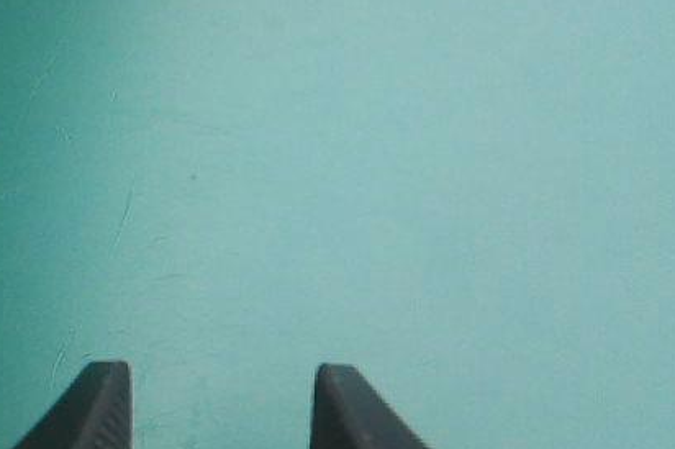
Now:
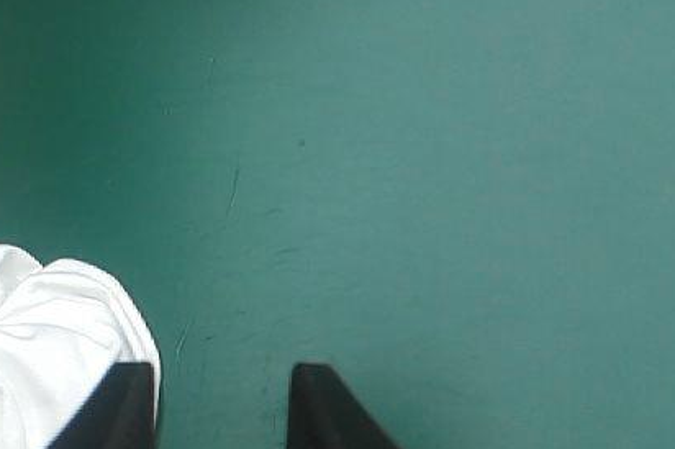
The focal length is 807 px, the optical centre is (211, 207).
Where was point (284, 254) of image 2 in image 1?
[167, 279]
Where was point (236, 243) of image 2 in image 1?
[123, 265]
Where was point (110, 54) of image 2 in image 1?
[16, 75]
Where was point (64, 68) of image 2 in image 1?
out of view
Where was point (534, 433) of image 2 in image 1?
out of view
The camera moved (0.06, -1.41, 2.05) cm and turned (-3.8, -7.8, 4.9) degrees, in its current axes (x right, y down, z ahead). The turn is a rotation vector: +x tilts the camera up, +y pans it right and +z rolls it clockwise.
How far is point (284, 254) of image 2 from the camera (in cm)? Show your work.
Match in image 1: (167, 279)
Lens distortion: small
Corrected for the turn = (167, 279) rotated by (3.8, 7.8, -4.9) degrees = (281, 224)
Disparity in y = 224 - 254 = -30 px
Pixels from centre = 224 - 207 = 17 px
Depth = (focal length * move down - pixels from centre * move ahead) / disparity = (807 * (-1.41) - 17 * 2.05) / (-30) = (-1137.87 - 34.85) / (-30) = -1172.72 / (-30) = 39.1 cm
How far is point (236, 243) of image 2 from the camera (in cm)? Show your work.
Match in image 1: (123, 265)
Lens distortion: small
Corrected for the turn = (123, 265) rotated by (3.8, 7.8, -4.9) degrees = (236, 214)
Disparity in y = 214 - 243 = -29 px
Pixels from centre = 214 - 207 = 7 px
Depth = (focal length * move down - pixels from centre * move ahead) / disparity = (807 * (-1.41) - 7 * 2.05) / (-29) = (-1137.87 - 14.35) / (-29) = -1152.22 / (-29) = 39.7 cm
